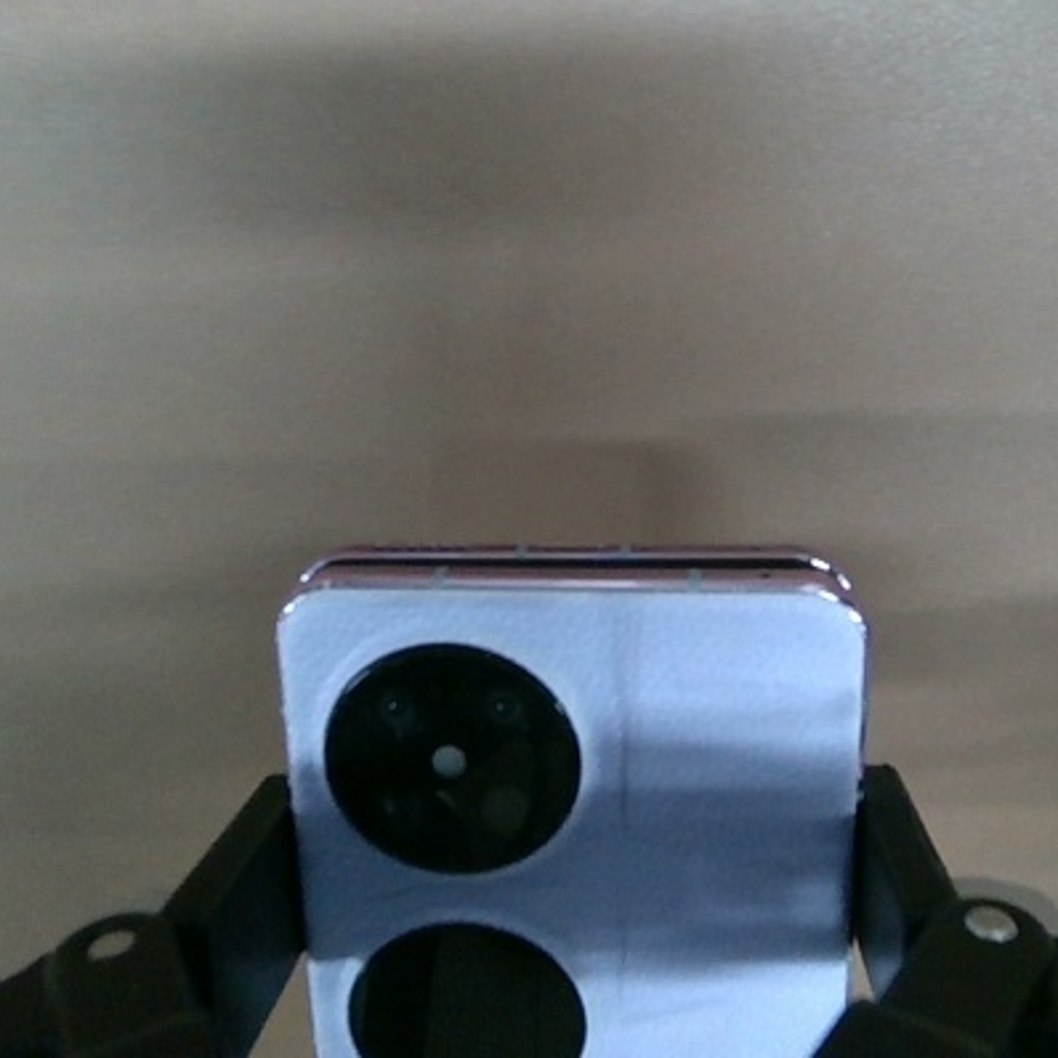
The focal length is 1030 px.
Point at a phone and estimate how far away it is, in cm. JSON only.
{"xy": [575, 764], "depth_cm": 12.8}
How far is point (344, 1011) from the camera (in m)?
0.138
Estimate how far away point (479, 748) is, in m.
0.128
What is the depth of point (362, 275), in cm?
18.3
